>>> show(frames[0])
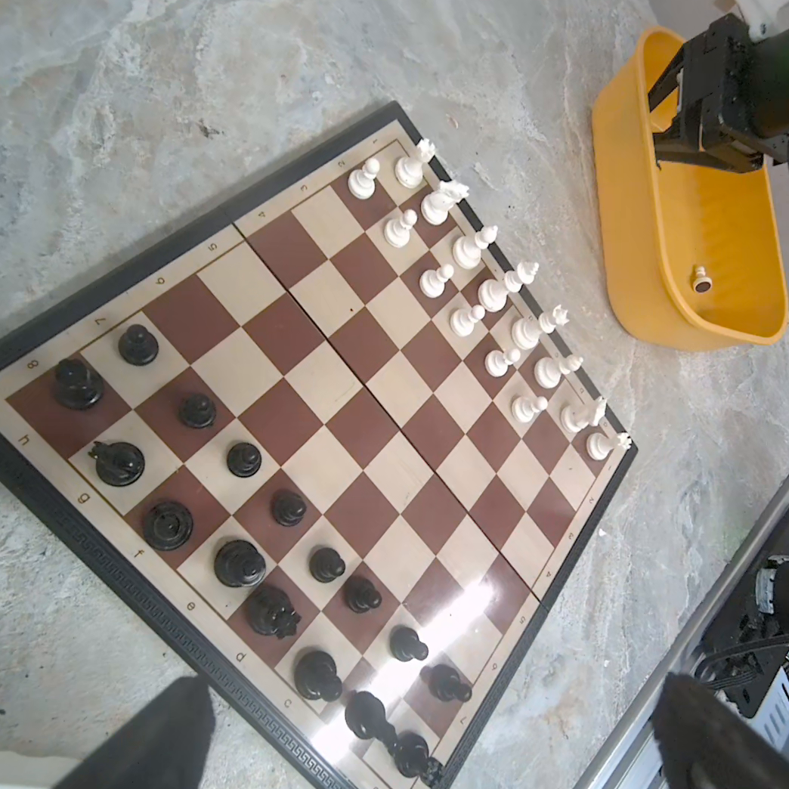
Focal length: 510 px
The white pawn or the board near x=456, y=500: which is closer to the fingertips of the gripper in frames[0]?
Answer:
The board.
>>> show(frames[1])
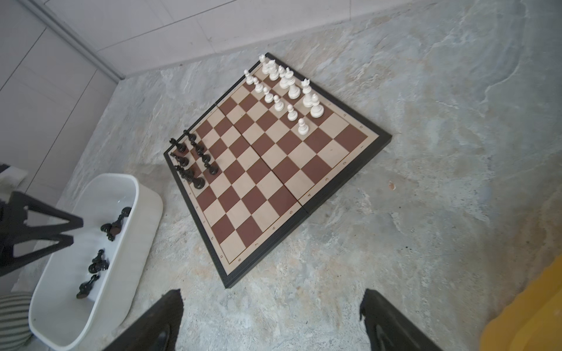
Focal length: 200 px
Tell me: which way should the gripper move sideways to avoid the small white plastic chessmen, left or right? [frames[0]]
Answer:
Right.
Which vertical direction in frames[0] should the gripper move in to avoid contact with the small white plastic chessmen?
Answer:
Down.
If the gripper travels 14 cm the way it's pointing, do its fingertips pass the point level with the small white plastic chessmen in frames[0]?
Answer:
Nope.
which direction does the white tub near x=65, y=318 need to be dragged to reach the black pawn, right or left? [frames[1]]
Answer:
Right.
